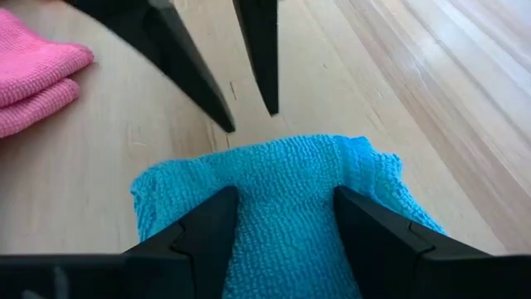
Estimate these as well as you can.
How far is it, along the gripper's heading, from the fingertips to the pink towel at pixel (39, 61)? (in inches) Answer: The remaining forward travel before the fingers are even with the pink towel at pixel (39, 61) is 1.9 in.
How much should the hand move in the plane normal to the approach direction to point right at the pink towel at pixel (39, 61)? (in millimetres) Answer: The sideways and vertical offset from the gripper's axis to the pink towel at pixel (39, 61) is 127 mm to the left and 50 mm up.
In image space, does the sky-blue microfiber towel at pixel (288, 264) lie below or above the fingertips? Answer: In the picture, the sky-blue microfiber towel at pixel (288, 264) is below the fingertips.
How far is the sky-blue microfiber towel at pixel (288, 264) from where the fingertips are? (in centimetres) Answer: Measured at the fingertips, my distance to the sky-blue microfiber towel at pixel (288, 264) is 2.5 cm.
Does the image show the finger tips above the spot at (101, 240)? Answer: Yes.
